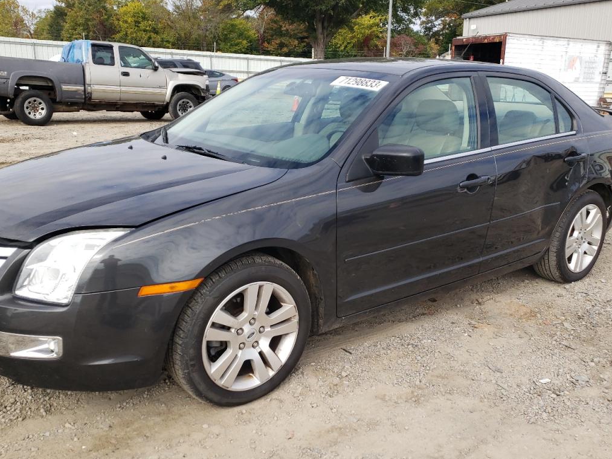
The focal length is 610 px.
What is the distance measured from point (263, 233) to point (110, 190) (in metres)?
0.73

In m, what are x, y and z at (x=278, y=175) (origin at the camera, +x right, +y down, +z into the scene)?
(-0.14, -0.26, 2.97)

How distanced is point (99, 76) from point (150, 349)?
13.0m

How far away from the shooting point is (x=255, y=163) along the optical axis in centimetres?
313

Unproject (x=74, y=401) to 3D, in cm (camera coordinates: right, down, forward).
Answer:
(-112, 83, 286)

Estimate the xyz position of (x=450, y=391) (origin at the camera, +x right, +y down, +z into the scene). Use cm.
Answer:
(75, 84, 315)

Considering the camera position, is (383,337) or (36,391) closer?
(36,391)

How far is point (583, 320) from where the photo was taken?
13.5 ft

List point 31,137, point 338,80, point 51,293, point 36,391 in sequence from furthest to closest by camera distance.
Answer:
point 31,137 > point 338,80 > point 36,391 > point 51,293

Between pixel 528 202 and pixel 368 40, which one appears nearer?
pixel 528 202

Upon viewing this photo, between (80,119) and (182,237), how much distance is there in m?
15.0

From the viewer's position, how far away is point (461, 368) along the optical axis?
3.39 metres

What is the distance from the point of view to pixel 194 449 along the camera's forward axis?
2.56m

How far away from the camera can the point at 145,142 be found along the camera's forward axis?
12.4 feet

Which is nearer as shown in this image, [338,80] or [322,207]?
[322,207]

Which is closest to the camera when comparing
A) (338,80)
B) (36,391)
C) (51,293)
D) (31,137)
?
(51,293)

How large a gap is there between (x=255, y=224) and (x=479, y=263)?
1.77 meters

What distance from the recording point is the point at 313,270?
3.02 metres

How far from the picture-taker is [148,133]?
13.5ft

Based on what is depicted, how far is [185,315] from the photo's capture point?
257 centimetres

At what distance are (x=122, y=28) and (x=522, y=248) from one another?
53.9 m

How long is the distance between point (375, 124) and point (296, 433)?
162 centimetres

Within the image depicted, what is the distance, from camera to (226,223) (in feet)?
8.69
